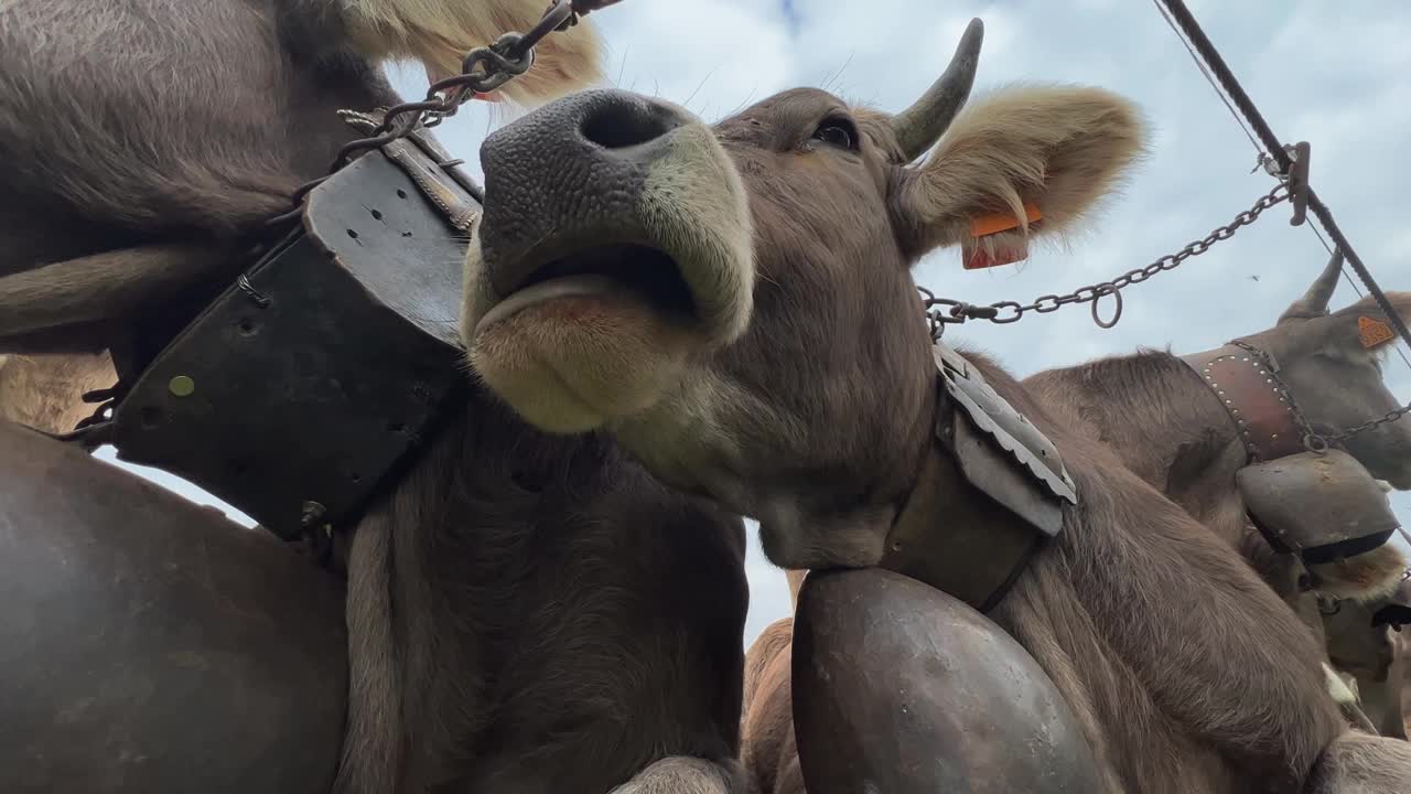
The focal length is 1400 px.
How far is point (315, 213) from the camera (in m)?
0.999
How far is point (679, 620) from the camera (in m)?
1.090
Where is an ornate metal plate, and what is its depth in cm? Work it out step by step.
Position in the image: (1003, 424)
Endpoints: (935, 346), (1077, 502)
Apparent size = √((1077 - 935)² + (502 - 346)²) = 211 px
Actual size ≈ 17.5 cm
Depth = focal length · actual size / apparent size = 1400 · 17.5 / 211 = 116.1 cm
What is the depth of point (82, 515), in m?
0.957
